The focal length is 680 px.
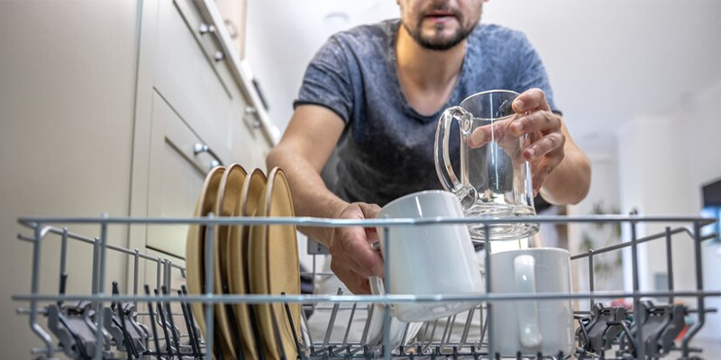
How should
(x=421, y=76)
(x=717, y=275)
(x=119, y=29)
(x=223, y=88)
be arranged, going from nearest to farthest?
(x=119, y=29)
(x=421, y=76)
(x=223, y=88)
(x=717, y=275)

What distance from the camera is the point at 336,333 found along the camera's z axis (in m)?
1.08

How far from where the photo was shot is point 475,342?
628 mm

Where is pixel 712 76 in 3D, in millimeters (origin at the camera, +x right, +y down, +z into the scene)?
(2708, -794, 5211)

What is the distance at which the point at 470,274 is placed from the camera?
0.42 metres

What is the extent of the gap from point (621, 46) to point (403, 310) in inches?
178

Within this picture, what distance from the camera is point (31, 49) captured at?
57 cm

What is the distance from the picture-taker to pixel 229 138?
1.73 metres

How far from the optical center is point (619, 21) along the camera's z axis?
13.4ft

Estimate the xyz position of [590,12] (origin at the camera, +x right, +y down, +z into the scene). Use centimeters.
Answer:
(135, -98, 397)

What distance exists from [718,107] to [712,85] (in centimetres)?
21

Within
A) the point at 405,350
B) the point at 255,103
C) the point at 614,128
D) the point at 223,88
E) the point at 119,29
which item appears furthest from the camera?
the point at 614,128

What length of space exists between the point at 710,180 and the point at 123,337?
6144mm

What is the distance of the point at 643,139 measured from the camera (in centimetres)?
630

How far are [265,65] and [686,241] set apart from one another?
4105 millimetres

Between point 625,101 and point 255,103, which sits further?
point 625,101

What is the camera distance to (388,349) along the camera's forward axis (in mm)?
337

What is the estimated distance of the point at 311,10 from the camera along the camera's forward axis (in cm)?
392

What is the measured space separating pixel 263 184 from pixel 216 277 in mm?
157

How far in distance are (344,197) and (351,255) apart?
2.98 ft

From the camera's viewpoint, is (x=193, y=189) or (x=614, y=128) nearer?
(x=193, y=189)

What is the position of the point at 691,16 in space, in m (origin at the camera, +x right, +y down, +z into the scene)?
(2.01, -0.99, 4.11)

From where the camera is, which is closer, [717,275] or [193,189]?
[193,189]
